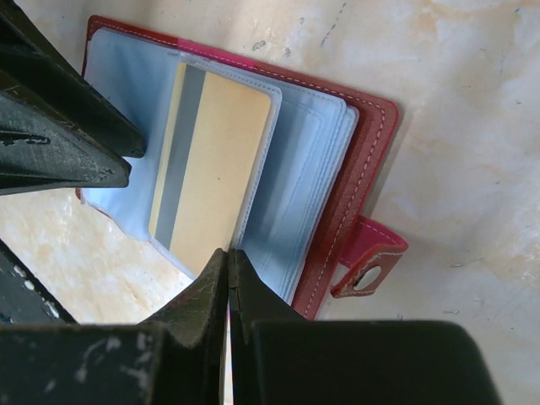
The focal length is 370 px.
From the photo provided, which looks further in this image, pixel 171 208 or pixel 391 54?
pixel 171 208

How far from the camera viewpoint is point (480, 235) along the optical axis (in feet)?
0.405

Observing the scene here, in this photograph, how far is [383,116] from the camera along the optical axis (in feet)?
0.421

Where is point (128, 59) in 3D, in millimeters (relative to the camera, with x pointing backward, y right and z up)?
(-174, -70, 70)

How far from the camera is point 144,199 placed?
0.607 ft

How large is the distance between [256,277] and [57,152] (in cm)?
9.8

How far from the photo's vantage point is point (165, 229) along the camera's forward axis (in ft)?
0.574

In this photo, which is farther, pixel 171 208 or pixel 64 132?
pixel 171 208

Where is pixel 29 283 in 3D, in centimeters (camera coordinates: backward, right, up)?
(-27.4, -19.1, -6.4)

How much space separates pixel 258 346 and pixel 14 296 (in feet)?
1.117

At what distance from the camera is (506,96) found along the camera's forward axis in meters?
0.113

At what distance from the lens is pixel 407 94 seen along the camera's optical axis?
124 mm

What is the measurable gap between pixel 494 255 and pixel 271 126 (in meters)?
0.086

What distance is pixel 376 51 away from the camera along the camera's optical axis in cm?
12.6

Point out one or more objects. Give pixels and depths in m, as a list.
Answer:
- beige credit card (212,169): 0.152 m

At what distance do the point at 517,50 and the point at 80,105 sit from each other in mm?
165

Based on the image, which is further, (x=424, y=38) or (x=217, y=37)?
(x=217, y=37)

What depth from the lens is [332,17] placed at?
0.427 feet
